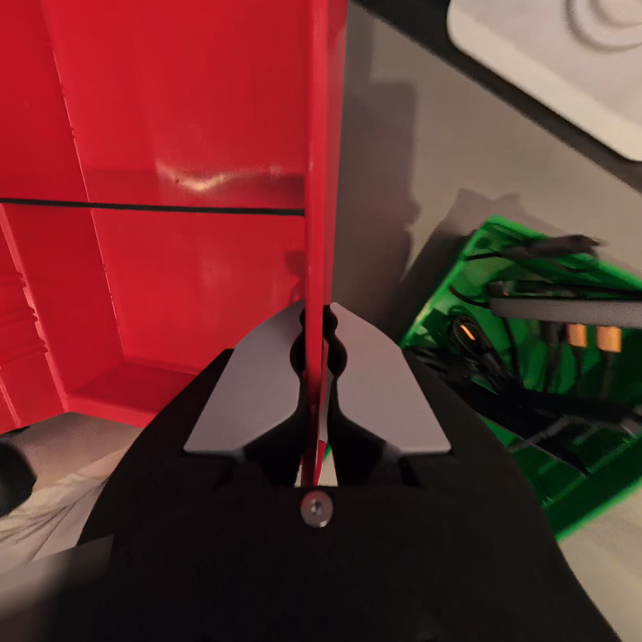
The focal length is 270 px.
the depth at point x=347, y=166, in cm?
28.9 centimetres

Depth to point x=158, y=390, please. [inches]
7.7 inches

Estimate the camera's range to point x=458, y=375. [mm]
242 millimetres

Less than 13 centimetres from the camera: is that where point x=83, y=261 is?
no

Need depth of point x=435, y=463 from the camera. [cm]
6.2 centimetres

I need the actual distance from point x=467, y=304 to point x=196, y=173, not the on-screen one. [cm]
28.2 centimetres

